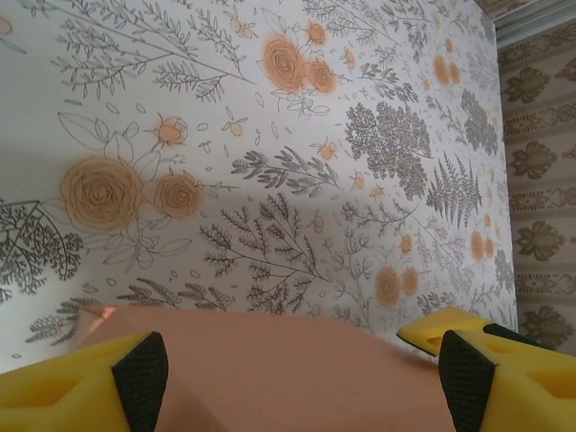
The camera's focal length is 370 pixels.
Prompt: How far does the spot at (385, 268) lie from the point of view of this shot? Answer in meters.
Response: 0.36 m

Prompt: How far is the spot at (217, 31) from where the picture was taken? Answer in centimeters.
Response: 26 cm

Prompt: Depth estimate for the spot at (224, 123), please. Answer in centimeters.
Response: 25 cm

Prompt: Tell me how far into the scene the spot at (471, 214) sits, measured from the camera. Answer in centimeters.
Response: 49 cm

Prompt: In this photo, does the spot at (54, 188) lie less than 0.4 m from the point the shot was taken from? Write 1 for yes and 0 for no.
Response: 1

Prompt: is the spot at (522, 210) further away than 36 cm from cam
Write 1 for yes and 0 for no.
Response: 1

